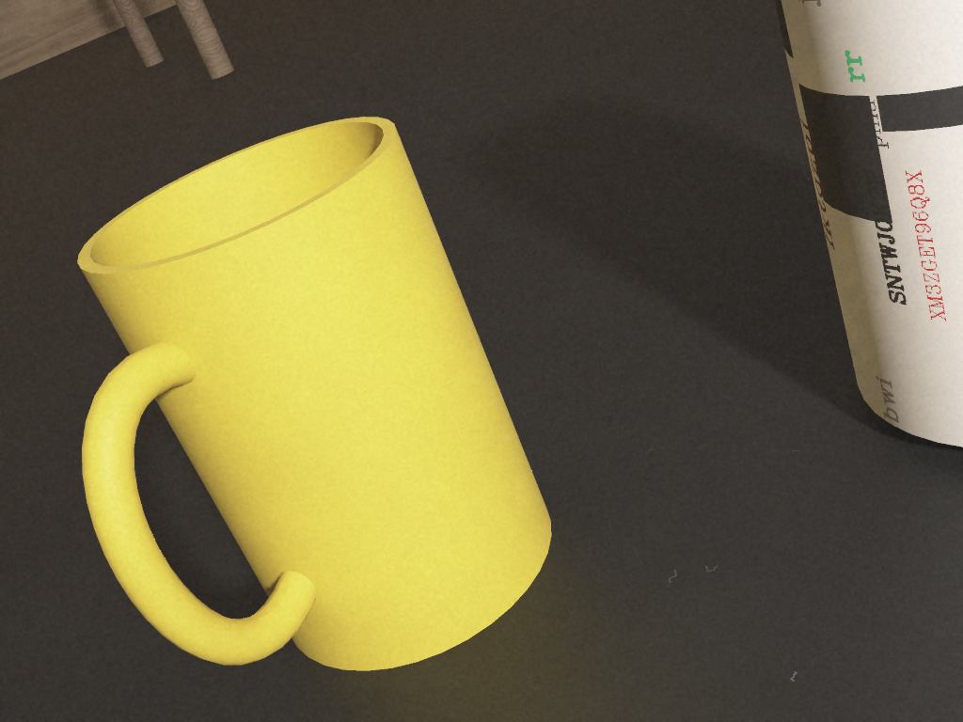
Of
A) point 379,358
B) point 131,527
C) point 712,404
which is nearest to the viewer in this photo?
point 131,527

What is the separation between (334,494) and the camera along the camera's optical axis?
239 mm

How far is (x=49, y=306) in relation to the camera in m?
0.643

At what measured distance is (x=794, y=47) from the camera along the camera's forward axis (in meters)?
0.234

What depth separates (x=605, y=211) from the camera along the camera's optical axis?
0.471 m

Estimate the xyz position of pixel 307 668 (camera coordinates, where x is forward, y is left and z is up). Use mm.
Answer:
(274, 44, -78)

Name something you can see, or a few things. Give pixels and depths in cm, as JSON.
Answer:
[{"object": "mug", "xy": [311, 406], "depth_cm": 22.9}]

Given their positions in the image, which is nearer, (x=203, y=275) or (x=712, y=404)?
(x=203, y=275)

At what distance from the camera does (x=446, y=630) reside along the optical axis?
10.22 inches

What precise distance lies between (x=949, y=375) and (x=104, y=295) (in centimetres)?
18.7

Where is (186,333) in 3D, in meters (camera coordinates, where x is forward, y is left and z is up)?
(0.222, 0.061, 0.006)

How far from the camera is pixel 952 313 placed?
0.767 feet

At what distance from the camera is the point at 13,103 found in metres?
1.738

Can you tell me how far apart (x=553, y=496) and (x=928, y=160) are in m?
0.134

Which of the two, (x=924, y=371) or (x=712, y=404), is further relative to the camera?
(x=712, y=404)

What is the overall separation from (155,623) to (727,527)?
0.135 metres

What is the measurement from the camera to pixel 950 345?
238mm

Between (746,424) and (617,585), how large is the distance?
2.63 inches
